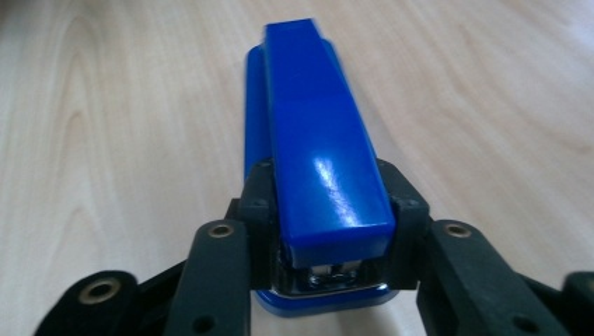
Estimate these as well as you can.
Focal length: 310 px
Q1. What distance is the stapler @ (322, 147) from the camera at?
[A] 0.09 m [B] 0.18 m [C] 0.38 m
A1. A

Q2. What distance is point (161, 238) from the camera at?
[A] 0.06 m [B] 0.03 m [C] 0.01 m [D] 0.12 m
A2. D

Q3. What distance is point (132, 237) from the camera at?
[A] 0.13 m [B] 0.18 m [C] 0.06 m [D] 0.09 m
A3. A

Q4. What distance is point (139, 177) from the camera at?
[A] 0.28 m [B] 0.14 m
A4. B

Q5. What distance is point (38, 52) from the camera at?
[A] 0.31 m [B] 0.19 m
A5. B

Q6. What distance is point (355, 94) from the camera at?
[A] 0.32 m [B] 0.16 m [C] 0.08 m [D] 0.04 m
A6. B

Q7. I want to know how far point (21, 62) is from the camera.
[A] 0.18 m [B] 0.28 m
A7. A

